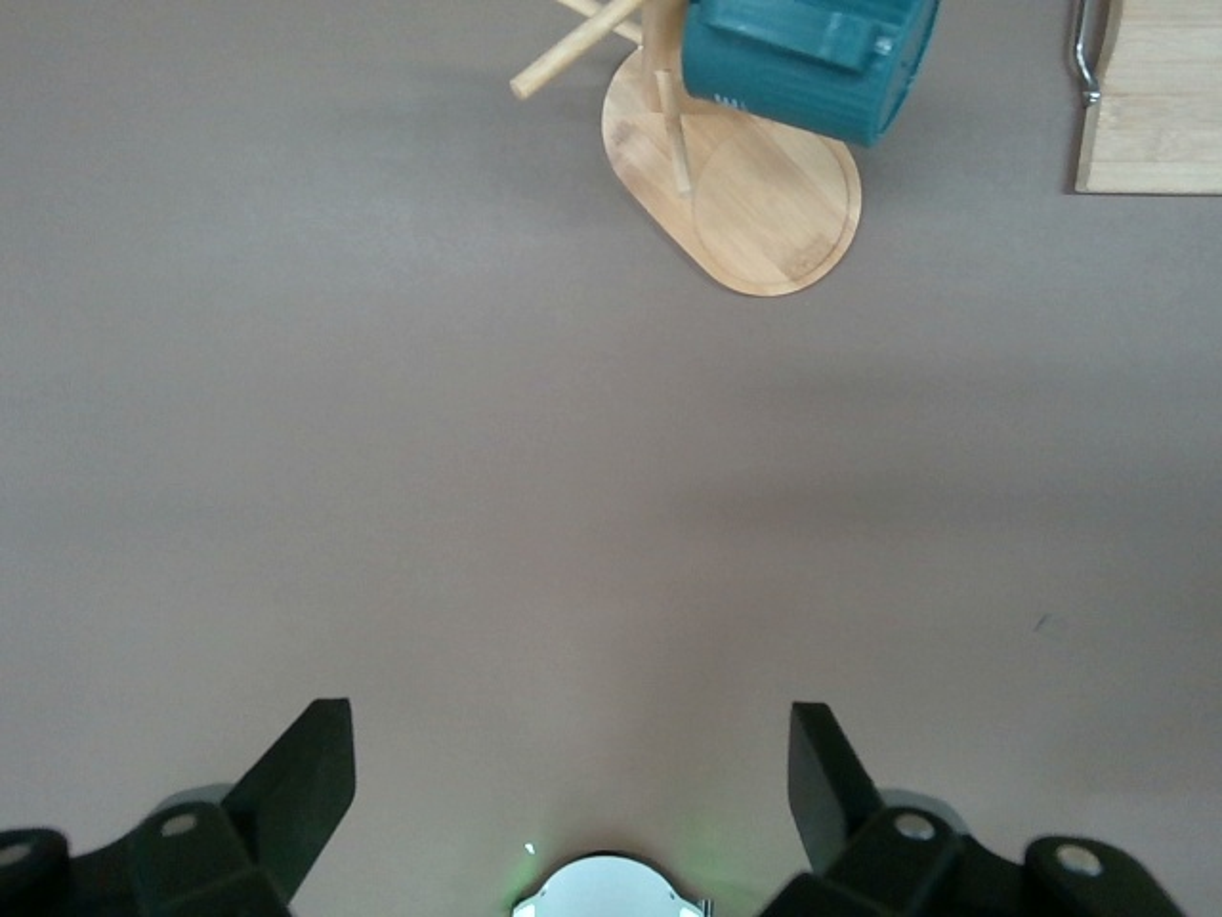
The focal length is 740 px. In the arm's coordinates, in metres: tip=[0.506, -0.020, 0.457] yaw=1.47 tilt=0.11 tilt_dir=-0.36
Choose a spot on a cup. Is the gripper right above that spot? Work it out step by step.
Cup: pixel (810, 60)
Spot straight below the gripper: (620, 431)
Offset right in the image ≈ 0.090 m
Offset up in the image ≈ 0.199 m
Image right, in the arm's axes = (cos(yaw), sin(yaw)) = (cos(1.47), sin(1.47)) = (0.101, 0.995)
Image up, in the arm's axes = (-sin(yaw), cos(yaw)) = (-0.995, 0.101)
Move = offset right * image right + offset up * image up = 0.090 * (0.101, 0.995) + 0.199 * (-0.995, 0.101) = (-0.189, 0.110) m
Target = tip + move = (0.506, -0.020) + (-0.189, 0.110) = (0.317, 0.090) m
Distance to move = sqrt((-0.189)^2 + 0.110^2) = 0.219 m
Lined up (within 0.02 m)? 0.219 >= 0.02, so no
